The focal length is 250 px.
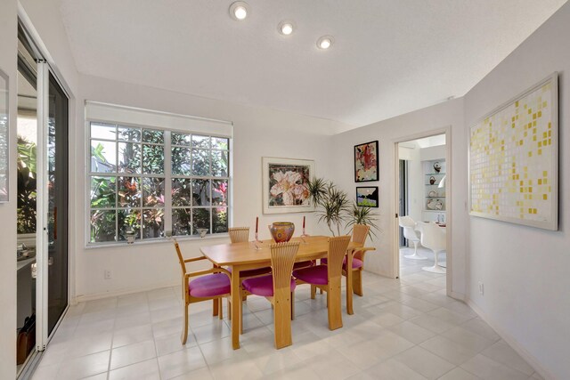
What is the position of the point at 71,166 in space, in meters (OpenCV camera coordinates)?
(-2.47, -0.27, 2.95)

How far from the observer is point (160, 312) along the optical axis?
113 inches

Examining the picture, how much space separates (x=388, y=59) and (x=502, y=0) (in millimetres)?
1177

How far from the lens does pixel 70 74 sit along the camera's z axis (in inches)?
112

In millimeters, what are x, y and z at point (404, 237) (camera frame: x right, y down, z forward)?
(2778, 1095, 5902)

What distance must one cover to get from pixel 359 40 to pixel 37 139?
334cm

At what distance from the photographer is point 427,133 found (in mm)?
3525

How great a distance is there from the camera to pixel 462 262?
122 inches

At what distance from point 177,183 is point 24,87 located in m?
2.03

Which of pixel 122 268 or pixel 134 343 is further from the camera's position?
pixel 122 268

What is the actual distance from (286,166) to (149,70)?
253 centimetres

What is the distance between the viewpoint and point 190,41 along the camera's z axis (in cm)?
293

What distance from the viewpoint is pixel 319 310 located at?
2.91m

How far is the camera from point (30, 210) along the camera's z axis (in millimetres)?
2035

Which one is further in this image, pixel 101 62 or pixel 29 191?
pixel 101 62

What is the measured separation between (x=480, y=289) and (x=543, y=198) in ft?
4.63

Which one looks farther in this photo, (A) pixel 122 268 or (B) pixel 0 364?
(A) pixel 122 268

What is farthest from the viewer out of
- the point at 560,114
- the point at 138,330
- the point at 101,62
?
the point at 101,62

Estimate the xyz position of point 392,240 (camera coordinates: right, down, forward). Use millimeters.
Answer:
(1695, 802, 4020)

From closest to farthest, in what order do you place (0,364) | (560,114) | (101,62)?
(0,364) → (560,114) → (101,62)

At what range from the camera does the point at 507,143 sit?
7.09ft

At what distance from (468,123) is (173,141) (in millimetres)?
3916

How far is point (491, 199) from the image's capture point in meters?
2.41
